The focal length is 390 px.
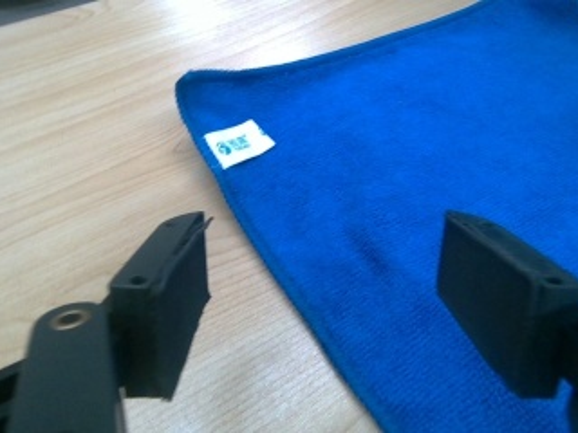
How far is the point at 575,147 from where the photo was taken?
21.4 cm

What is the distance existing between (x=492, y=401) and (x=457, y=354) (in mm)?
18

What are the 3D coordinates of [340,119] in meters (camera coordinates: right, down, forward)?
(0.029, -0.054, 0.221)

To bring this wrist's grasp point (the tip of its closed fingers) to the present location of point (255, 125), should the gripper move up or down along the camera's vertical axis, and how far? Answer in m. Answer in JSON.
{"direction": "up", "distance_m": 0.057}

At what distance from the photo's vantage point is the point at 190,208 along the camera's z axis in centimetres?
18.5

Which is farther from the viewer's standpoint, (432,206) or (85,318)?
(432,206)

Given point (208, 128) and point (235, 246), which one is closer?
point (235, 246)

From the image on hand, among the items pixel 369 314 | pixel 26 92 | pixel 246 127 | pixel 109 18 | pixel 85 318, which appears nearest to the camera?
pixel 85 318

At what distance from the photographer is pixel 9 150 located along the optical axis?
8.04 inches

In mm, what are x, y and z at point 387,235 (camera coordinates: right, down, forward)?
(44, 9, 177)

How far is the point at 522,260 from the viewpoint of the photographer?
0.077 metres

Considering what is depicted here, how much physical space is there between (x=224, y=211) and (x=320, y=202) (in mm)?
45

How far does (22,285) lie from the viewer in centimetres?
15.9

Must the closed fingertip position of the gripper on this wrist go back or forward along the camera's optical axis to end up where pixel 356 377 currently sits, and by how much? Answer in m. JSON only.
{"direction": "forward", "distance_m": 0.028}

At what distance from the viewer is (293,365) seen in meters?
0.144

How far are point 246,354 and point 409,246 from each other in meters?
0.084

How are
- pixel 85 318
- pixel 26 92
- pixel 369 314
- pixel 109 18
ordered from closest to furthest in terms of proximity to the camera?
pixel 85 318
pixel 369 314
pixel 26 92
pixel 109 18

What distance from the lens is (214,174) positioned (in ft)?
0.606

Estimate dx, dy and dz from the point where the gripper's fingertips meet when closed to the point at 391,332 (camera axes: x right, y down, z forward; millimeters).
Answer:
(32, 37, 38)

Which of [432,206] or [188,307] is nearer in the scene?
[188,307]

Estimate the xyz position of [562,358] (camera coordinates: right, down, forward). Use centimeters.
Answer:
(5.0, 2.6, 7.2)

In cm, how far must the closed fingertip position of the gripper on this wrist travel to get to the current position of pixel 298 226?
6.5

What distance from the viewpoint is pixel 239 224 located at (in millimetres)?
180

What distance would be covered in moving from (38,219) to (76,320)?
0.140 metres

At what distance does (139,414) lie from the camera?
133mm

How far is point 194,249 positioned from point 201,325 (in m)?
0.074

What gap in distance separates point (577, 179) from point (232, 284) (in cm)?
18.0
